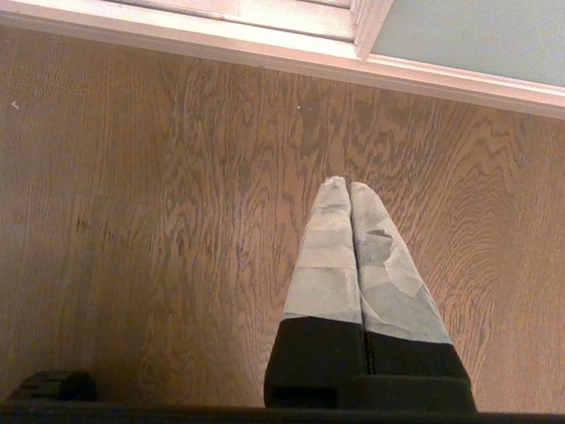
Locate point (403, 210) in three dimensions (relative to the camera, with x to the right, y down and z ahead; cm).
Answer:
(17.8, -0.2, 55.0)

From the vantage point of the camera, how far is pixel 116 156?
1.853 ft

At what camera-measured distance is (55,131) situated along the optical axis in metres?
0.57

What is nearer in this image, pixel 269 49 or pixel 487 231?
pixel 269 49

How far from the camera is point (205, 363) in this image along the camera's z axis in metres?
0.58

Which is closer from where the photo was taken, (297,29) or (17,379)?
(297,29)

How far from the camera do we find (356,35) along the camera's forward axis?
0.45m

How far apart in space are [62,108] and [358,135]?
0.42 meters

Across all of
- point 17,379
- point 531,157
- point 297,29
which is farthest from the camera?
point 17,379

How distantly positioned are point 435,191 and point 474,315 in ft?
0.65

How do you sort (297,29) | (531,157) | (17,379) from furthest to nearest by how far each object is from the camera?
(17,379), (531,157), (297,29)

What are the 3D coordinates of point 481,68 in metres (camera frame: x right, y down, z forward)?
(0.233, -0.169, 0.428)

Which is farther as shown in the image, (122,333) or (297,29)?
(122,333)

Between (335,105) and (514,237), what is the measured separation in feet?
1.09

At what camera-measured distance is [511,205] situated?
542 mm

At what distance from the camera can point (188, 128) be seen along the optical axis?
0.56 meters

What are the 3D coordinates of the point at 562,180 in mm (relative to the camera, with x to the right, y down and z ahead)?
(419, -47, 536)

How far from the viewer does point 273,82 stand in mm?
547

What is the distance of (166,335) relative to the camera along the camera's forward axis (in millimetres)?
578

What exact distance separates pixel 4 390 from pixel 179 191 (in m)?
0.40

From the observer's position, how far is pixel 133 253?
22.55 inches

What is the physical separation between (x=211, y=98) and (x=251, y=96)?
5.6 centimetres

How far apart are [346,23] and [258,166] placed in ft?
0.73
